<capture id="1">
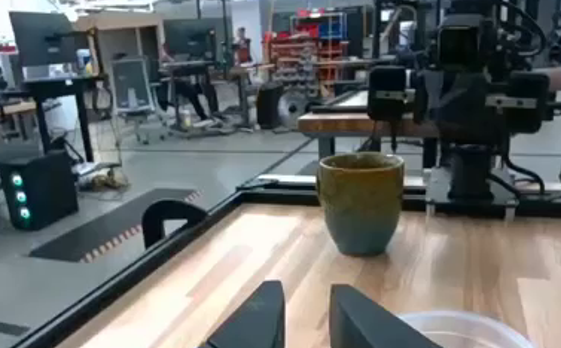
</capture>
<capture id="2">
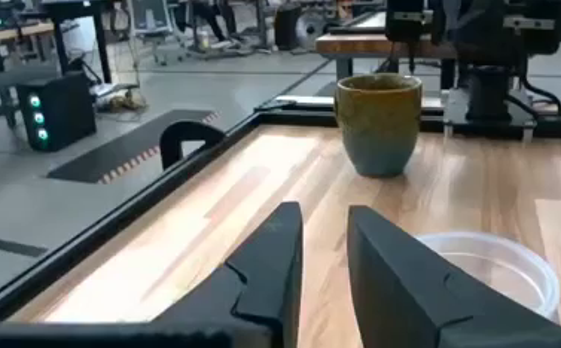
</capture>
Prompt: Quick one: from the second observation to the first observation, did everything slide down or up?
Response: Down.

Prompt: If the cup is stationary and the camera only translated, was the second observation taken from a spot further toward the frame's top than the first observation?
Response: No.

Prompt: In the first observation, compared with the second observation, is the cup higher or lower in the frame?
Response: Lower.

